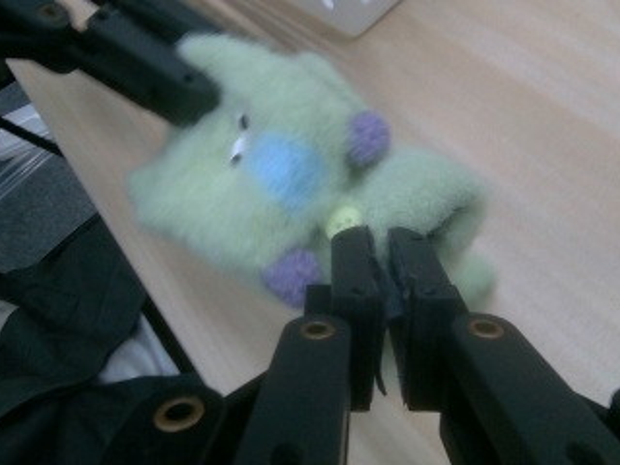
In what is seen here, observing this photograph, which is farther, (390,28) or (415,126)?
(390,28)

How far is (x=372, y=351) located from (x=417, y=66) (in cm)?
16.8

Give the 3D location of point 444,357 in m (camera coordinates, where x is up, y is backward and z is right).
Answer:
(-0.022, -0.072, 0.024)

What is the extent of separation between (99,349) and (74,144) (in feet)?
0.448

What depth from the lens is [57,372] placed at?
0.286 metres

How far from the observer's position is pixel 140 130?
0.239 m

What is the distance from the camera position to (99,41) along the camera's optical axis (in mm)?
120

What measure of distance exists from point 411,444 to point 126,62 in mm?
151

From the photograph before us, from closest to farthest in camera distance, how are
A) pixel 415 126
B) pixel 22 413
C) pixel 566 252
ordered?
pixel 566 252, pixel 415 126, pixel 22 413

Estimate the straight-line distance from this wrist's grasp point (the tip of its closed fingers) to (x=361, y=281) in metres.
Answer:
0.034

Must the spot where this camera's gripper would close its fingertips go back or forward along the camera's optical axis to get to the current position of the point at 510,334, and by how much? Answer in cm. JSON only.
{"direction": "back", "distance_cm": 4.4}

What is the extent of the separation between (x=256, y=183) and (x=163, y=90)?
0.117 ft

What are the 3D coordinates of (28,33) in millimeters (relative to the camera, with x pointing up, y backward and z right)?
(53, -117, -75)

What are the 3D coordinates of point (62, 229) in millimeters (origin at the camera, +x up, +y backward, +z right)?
(7, -1097, -622)

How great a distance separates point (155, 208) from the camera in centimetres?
11.3

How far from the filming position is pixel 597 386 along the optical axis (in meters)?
0.132

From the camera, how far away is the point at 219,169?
0.105 meters

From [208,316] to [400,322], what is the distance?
122 millimetres

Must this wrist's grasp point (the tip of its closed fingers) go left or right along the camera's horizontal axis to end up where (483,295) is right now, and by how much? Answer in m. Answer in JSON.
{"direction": "right", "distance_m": 0.049}

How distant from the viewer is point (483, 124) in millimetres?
180

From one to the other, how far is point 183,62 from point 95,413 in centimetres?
24.1

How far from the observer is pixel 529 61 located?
185mm

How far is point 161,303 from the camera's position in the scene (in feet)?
0.637

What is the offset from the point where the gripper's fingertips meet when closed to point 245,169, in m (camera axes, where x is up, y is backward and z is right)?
(0.024, 0.010, -0.031)

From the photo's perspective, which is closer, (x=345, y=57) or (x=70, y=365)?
(x=345, y=57)

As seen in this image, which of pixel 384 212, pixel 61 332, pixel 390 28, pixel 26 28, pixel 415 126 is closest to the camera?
pixel 384 212
